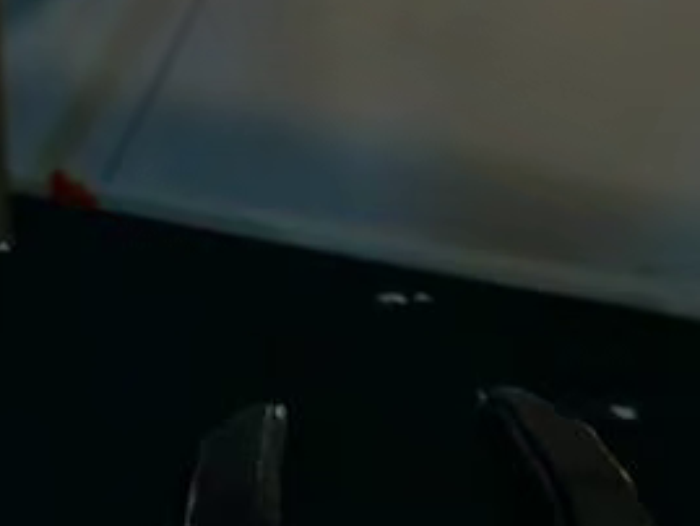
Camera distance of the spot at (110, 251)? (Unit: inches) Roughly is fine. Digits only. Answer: 36
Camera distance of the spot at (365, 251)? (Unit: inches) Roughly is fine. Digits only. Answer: 36
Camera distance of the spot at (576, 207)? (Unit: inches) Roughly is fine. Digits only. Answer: 36
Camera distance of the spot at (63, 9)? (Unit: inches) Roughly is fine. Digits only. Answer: 43
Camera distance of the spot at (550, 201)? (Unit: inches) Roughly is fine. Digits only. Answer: 36
